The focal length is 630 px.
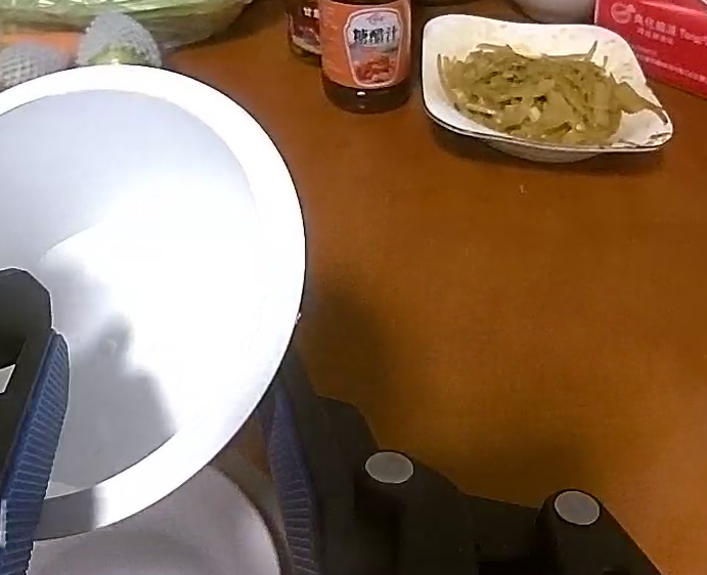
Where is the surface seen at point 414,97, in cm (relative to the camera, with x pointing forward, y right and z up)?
(42.8, 4.6, 12.9)

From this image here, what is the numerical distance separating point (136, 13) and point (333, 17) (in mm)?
169

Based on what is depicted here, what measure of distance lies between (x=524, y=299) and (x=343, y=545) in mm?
245

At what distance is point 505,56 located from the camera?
17.05 inches

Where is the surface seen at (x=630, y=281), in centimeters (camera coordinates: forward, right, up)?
(31.3, 14.8, -0.2)

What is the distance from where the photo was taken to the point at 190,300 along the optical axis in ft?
0.486

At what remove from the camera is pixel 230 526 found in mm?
188

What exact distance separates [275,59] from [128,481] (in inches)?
17.02

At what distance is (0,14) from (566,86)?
43.8cm

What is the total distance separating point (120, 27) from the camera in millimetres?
393

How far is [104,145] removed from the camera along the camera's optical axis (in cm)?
14.2

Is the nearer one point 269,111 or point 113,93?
point 113,93

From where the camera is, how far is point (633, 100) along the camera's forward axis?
0.385m

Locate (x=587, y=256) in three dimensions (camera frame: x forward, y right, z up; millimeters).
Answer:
(325, 128, 12)

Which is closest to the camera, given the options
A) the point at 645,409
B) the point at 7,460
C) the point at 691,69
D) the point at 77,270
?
the point at 7,460

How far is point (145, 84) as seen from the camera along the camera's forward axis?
0.132 metres

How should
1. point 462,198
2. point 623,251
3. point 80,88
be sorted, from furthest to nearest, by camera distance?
point 462,198 → point 623,251 → point 80,88

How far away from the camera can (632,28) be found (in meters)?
0.424

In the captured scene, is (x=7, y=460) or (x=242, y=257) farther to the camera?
(x=242, y=257)

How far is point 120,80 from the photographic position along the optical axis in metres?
0.132

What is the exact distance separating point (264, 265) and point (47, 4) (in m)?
0.427

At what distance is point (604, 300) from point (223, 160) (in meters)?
0.236

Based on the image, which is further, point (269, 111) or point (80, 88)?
point (269, 111)
